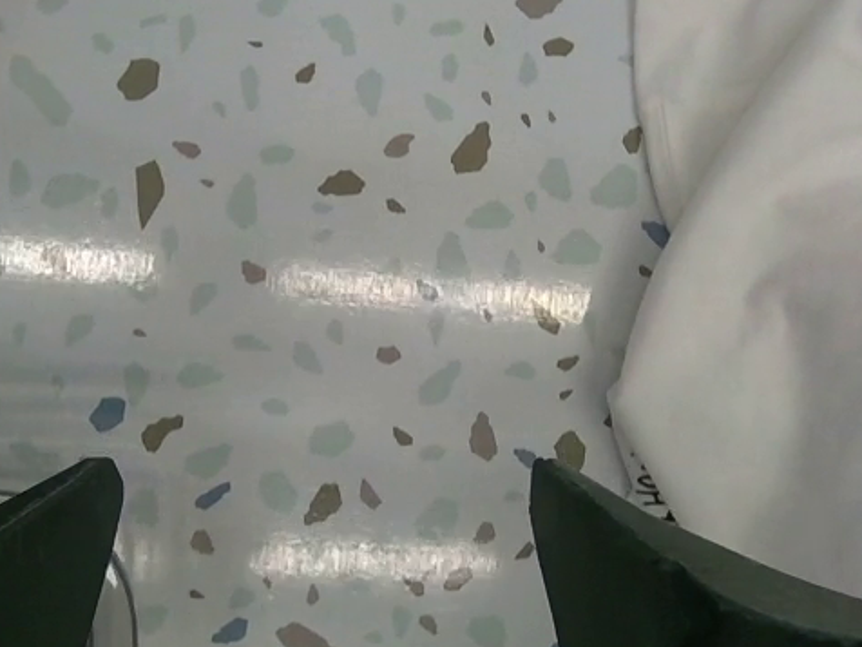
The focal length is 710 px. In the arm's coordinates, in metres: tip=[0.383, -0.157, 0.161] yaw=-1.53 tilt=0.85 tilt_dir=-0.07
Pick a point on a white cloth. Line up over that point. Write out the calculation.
White cloth: at (770, 401)
Spot straight below the gripper: (294, 416)
Gap right in the picture ≈ 0.188 m
Gap up in the picture ≈ 0.007 m
Picture right, in the arm's axes = (cos(yaw), sin(yaw)) = (cos(-1.53), sin(-1.53)) = (0.041, -0.999)
Picture up, in the arm's axes = (-sin(yaw), cos(yaw)) = (0.999, 0.041)
Move = gap right · picture right + gap up · picture up = 0.188 · (0.041, -0.999) + 0.007 · (0.999, 0.041) = (0.015, -0.188) m
Target = tip + move = (0.383, -0.157) + (0.015, -0.188) = (0.398, -0.345) m
Distance to move = √(0.015² + (-0.188)²) = 0.189 m
Lined up already (within 0.02 m)? 0.189 ≥ 0.02, so no
